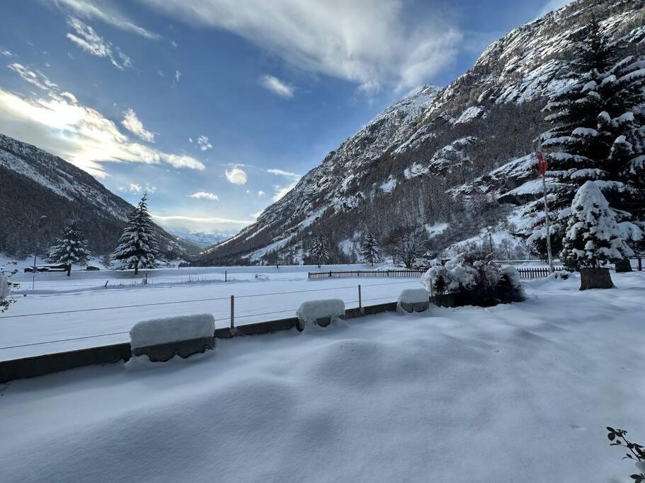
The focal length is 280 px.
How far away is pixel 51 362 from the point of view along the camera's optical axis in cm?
455

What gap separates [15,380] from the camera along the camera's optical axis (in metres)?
4.26

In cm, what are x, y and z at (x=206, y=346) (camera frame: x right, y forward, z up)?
(-227, 557, -205)

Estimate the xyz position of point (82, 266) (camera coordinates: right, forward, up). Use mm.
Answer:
(-39467, 46781, -4075)

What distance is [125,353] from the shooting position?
5.08 meters

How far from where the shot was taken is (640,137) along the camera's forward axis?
14.1 m

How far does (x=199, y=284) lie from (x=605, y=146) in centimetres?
3047

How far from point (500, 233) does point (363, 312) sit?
7105 cm

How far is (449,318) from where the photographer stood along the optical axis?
8.16 meters

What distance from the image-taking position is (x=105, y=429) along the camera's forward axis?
294cm

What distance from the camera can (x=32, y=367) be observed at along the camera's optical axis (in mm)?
4379

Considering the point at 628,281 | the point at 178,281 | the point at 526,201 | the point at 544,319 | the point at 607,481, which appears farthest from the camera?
the point at 526,201

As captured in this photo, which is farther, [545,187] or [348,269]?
[348,269]

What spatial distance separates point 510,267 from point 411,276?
20715mm

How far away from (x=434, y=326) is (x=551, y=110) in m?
16.8

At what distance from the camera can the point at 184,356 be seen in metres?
5.29

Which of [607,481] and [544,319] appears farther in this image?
[544,319]

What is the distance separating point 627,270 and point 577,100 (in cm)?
1033

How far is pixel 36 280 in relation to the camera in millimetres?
28922

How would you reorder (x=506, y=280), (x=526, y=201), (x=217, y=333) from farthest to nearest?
(x=526, y=201) > (x=506, y=280) > (x=217, y=333)

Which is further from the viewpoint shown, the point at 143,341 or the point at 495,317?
the point at 495,317

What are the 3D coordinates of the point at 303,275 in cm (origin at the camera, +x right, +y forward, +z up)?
(-262, 3903, -466)

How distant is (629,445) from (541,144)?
2050 cm
